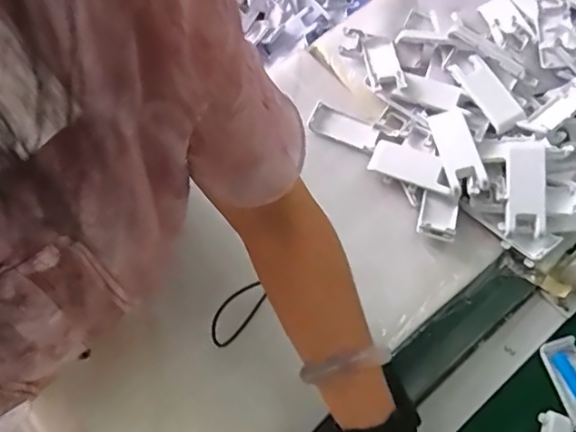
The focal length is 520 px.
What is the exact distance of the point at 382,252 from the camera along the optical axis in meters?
0.575

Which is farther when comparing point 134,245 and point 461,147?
point 461,147

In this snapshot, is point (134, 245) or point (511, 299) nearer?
point (134, 245)

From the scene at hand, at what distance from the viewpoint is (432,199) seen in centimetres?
56.4

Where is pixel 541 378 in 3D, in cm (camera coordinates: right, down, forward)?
(25.6, 16.4, 52.3)

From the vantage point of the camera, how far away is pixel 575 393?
0.509 m

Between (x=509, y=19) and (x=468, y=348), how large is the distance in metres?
0.408

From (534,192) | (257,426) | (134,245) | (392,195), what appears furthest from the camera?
(392,195)

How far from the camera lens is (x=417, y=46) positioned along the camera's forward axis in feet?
2.146

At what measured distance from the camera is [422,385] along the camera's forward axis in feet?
1.648

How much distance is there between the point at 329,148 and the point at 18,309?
0.398 meters

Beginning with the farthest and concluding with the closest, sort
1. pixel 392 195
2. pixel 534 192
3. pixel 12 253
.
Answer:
pixel 392 195 → pixel 534 192 → pixel 12 253

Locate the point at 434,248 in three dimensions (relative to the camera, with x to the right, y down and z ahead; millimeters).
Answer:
(163, 36, 574)

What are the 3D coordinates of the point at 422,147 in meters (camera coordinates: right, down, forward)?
(0.151, -0.077, 0.580)

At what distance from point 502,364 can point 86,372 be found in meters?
0.414

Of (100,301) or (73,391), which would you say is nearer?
(100,301)

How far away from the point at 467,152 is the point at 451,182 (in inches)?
1.54

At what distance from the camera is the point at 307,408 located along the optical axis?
0.476 metres

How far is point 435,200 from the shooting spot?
563mm

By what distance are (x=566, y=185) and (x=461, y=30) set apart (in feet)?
0.736

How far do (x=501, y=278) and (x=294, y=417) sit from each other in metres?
0.271

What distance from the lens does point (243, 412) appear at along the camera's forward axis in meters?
0.486

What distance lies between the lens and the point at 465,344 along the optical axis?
52.7 cm
